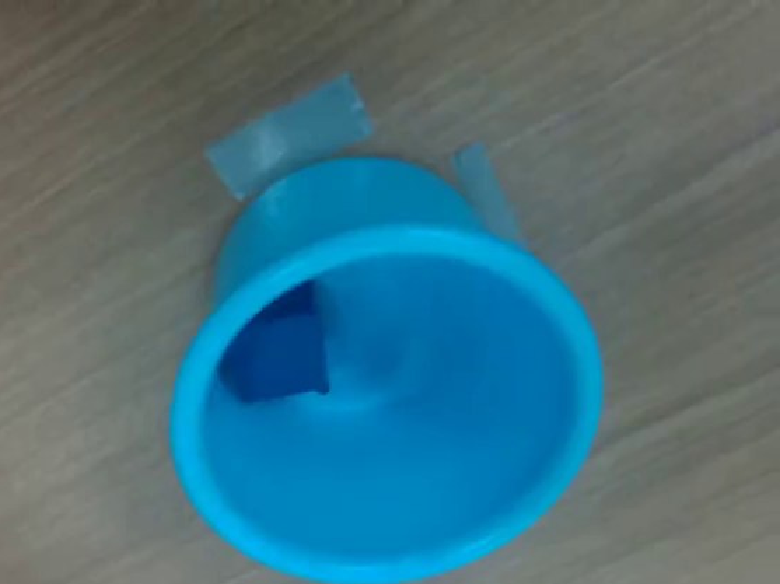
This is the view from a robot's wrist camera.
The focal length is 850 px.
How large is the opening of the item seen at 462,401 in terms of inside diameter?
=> Roughly 9.1 cm
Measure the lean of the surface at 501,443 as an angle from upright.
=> Roughly 4 deg
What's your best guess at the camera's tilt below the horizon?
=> Roughly 61 deg
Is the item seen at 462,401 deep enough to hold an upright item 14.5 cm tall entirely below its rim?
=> No
